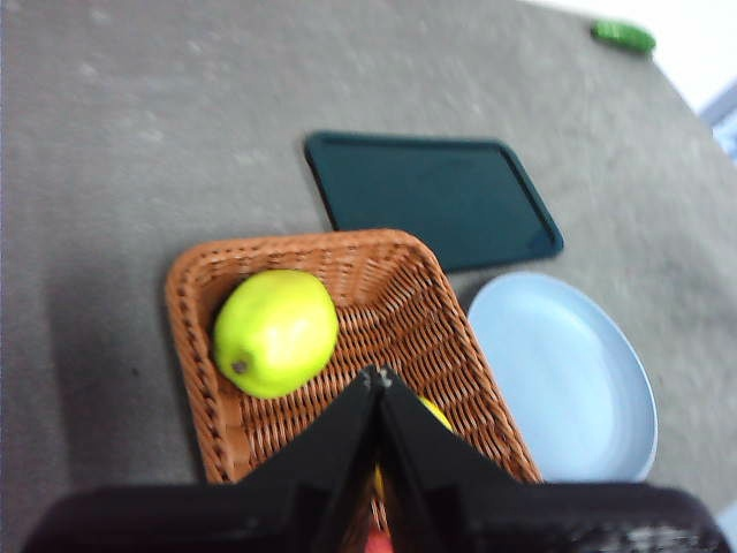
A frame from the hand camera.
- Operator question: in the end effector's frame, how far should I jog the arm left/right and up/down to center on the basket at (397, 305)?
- right by 0.6 in, down by 3.7 in
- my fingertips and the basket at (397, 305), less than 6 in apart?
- no
